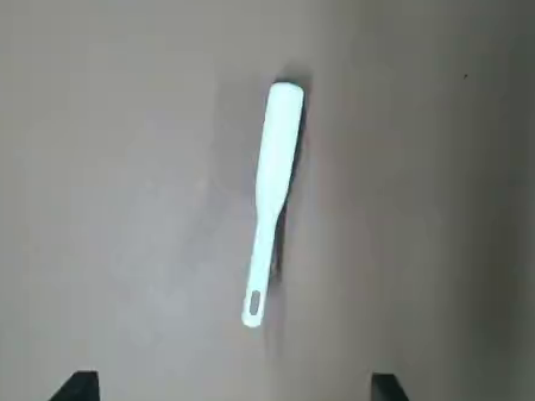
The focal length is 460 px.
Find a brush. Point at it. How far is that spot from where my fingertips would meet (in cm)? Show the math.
Where the fingertips would meet: at (238, 381), depth ≈ 15.6 cm
Brush: at (271, 198), depth ≈ 53.8 cm
Forward = object depth - fingertip depth = 53.8 - 15.6 = 38.2 cm
Right of the fingertips ≈ 1.9 cm
Down from the fingertips ≈ -8.9 cm
Distance = sqrt(forward^2 + right^2 + down^2) = sqrt(38.2^2 + 1.9^2 + (-8.9)^2) = 39.3 cm
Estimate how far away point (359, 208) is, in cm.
57.8
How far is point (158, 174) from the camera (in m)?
0.57
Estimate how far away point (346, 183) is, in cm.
57.2
